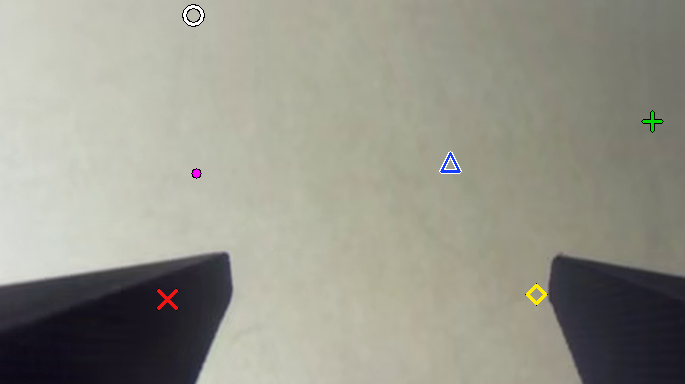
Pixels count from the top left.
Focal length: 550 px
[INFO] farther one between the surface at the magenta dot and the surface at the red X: surface at the magenta dot
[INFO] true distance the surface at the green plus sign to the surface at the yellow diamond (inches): 7.1
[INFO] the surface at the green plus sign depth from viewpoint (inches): 14.7
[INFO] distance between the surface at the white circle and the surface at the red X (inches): 9.0
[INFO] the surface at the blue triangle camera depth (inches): 12.1
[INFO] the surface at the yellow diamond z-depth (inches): 12.2
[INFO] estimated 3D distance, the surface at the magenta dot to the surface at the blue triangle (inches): 5.6
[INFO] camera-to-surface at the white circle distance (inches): 10.9
